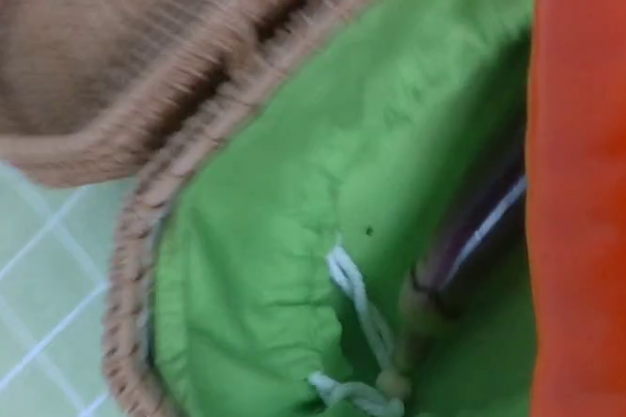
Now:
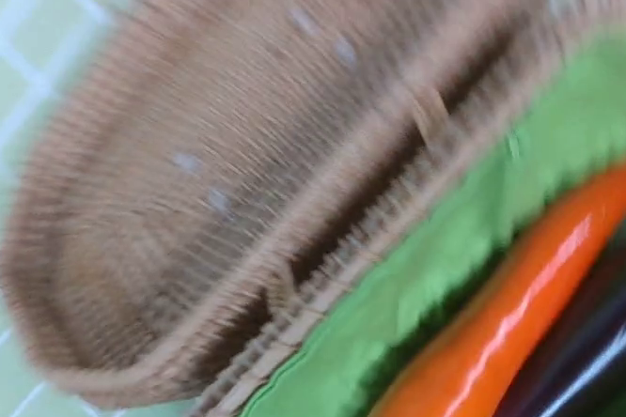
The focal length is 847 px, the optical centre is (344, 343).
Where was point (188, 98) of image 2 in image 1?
out of view
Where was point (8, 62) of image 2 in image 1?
out of view
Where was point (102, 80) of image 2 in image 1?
out of view
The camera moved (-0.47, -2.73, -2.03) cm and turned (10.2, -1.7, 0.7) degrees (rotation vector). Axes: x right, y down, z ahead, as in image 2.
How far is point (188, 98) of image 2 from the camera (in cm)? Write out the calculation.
In image 1: out of view, so can't triangulate
Depth by eye ≈ 42.0 cm
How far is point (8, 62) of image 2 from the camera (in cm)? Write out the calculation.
In image 1: out of view, so can't triangulate
Depth by eye ≈ 46.7 cm
